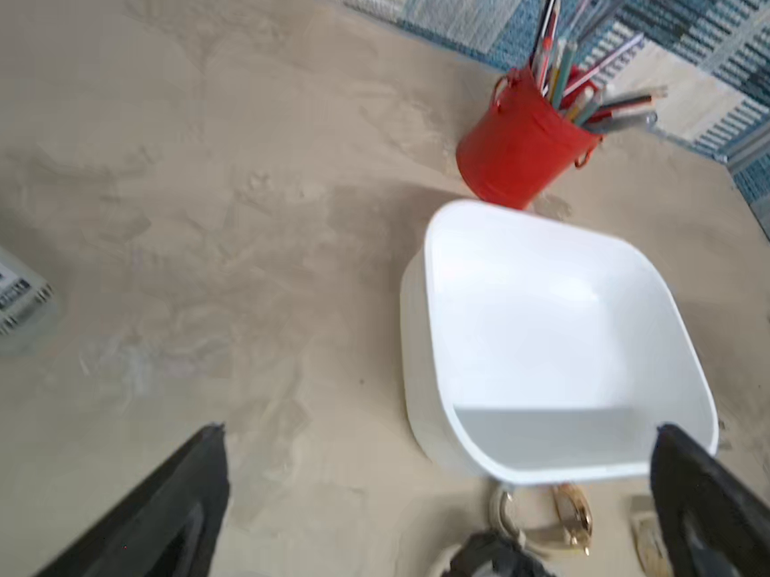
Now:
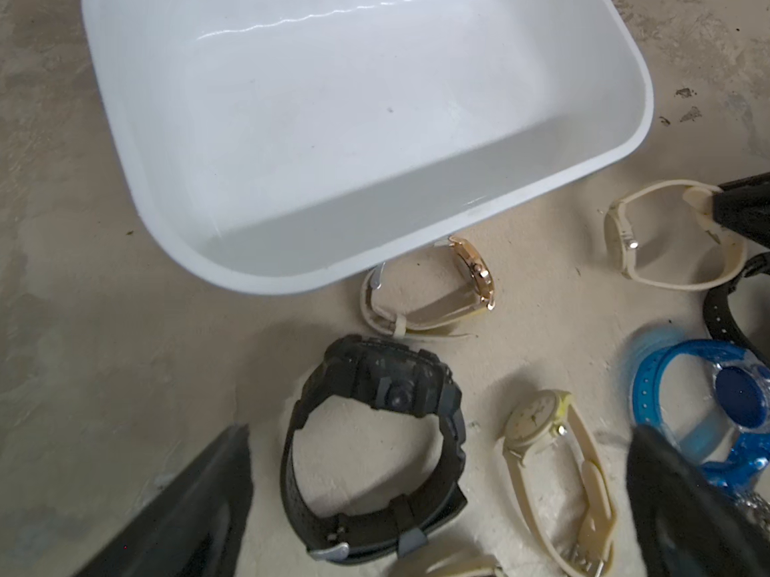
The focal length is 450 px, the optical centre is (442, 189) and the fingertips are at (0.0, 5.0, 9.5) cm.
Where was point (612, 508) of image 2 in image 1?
out of view
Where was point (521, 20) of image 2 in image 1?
[618, 324]
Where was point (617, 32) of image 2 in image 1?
[692, 363]
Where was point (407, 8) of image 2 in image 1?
[560, 294]
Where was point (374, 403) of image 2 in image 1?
out of view
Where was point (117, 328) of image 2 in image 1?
[340, 451]
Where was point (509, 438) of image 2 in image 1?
out of view
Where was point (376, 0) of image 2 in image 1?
[547, 284]
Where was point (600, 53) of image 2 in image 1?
[673, 373]
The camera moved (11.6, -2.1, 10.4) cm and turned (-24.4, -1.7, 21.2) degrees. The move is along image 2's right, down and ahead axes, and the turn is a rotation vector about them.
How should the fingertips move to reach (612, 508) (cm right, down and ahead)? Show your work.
In image 1: out of view, so can't triangulate
Depth by eye ~ 19.9 cm
Right of the camera ~ 7.6 cm
Down from the camera ~ 13.3 cm
Offset = (right, down, depth) - fingertips = (7.6, 13.3, 19.9) - (0.0, 5.0, 9.5) = (7.6, 8.3, 10.4) cm
Between the fingers? no
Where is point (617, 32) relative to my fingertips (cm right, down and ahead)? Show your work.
In image 1: (692, 363)
Lens distortion: small
Corrected for the turn = (692, 363) rotated by (24.4, 1.7, -21.2) degrees = (714, 67)
Parallax in x = 714 - 617 = 97 px
Pixels from centre = 714 - 442 = 272 px
Depth = (focal length * move right - pixels from centre * move ahead) / parallax = (450 * 11.6 - 272 * 10.4) / 97 = (5220 - 2828.8) / 97 = 2391.2 / 97 = 24.7 cm
Right of the camera ~ 9.6 cm
Down from the camera ~ -8.1 cm
Offset = (right, down, depth) - fingertips = (9.6, -8.1, 24.7) - (0.0, 5.0, 9.5) = (9.6, -13.1, 15.2) cm
Between the fingers? no
